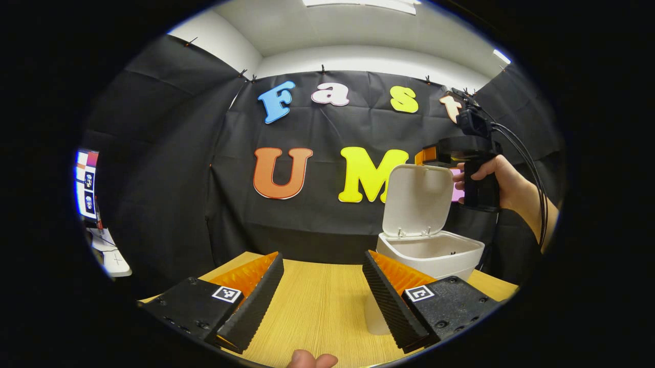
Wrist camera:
**The spot at pixel <318, 123>: how much farther than the white desktop bin at pixel <432, 253>? Give it in metres. No need to be exact. Reply in plain English.**
Depth difference is 0.48 meters.

**How far off is the wooden table at pixel <322, 306> from whoever took this picture? Give it in metres. No need to be exact. Reply in plain English.**
The wooden table at pixel <322, 306> sits about 0.34 meters away.

**How far into the scene is the spot at pixel <377, 153>, counting from the camera? Give it in metres. No need to be exact. Reply in plain English.**
The depth is 0.74 meters.

**Need to know how much deeper the spot at pixel <397, 150> is than the spot at pixel <390, 265>. Give it in metres. No need to be exact. Reply in plain English.**
That's about 0.62 meters.

